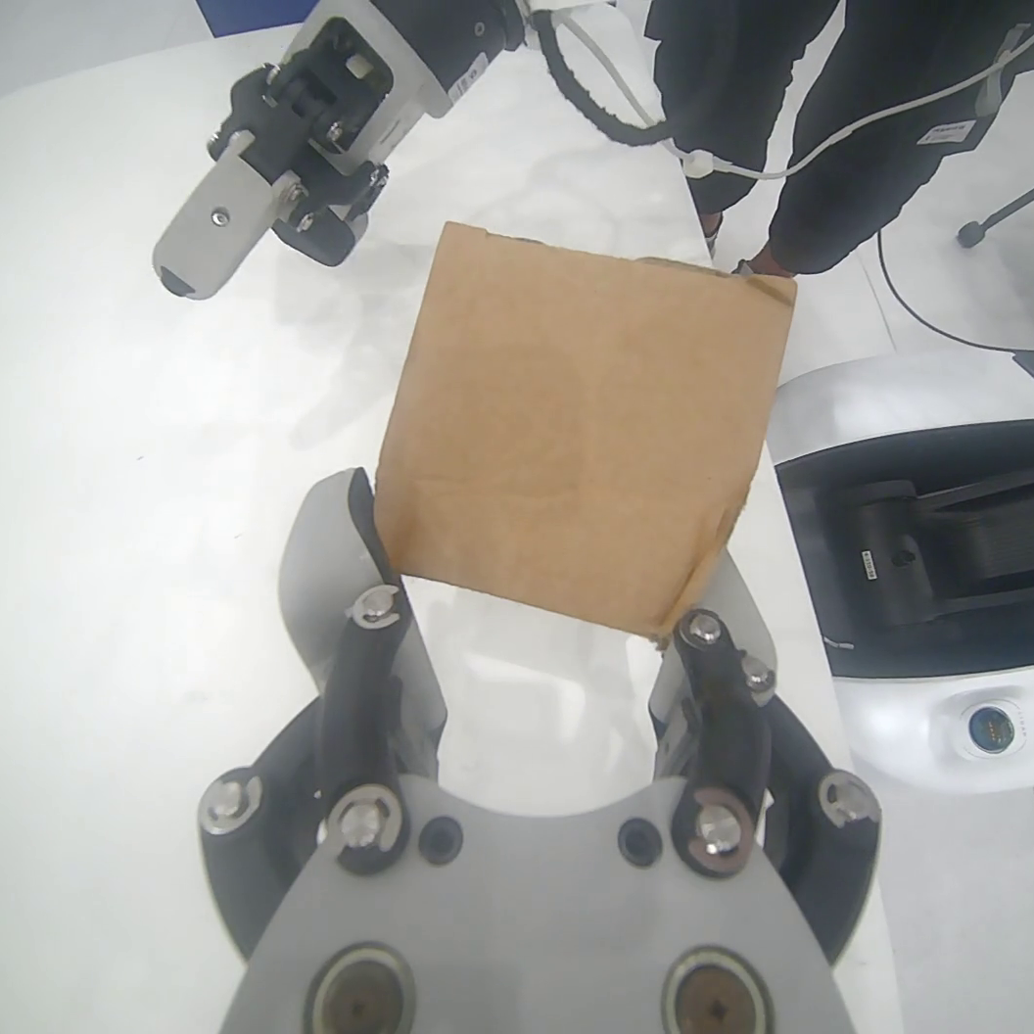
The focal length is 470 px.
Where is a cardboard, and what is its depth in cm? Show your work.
Location: (578, 425)
Edge pixels: (402, 375), (756, 468)
Span in the image = √((756 - 402)² + (468 - 375)²) = 366 px
Actual span ≈ 7.7 cm
Depth = focal length × actual span / span in the image = 470 × 7.7 / 366 = 9.9 cm
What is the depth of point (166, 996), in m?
0.176
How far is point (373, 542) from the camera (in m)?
0.098
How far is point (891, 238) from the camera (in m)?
1.168
